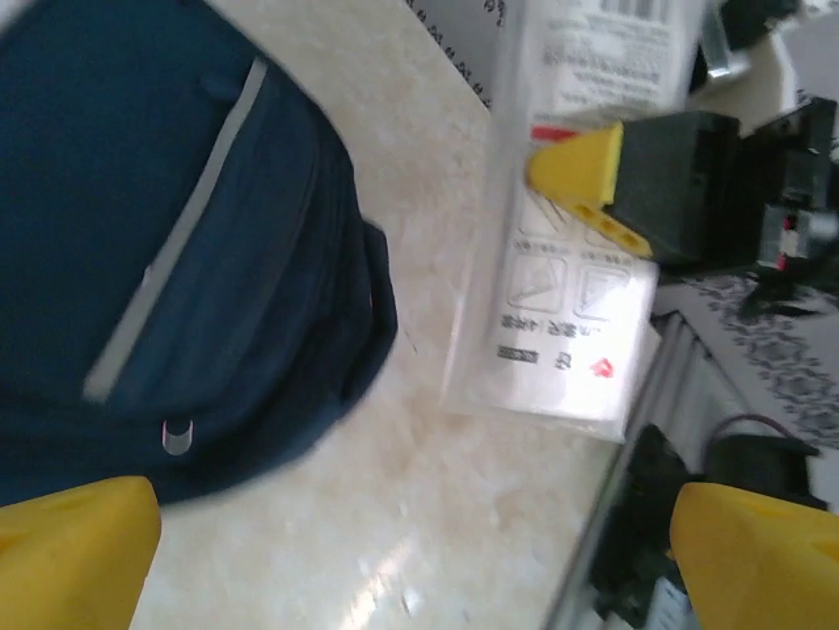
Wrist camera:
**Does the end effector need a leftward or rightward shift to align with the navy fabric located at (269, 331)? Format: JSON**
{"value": "left"}

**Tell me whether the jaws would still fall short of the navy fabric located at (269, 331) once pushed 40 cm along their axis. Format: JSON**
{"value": false}

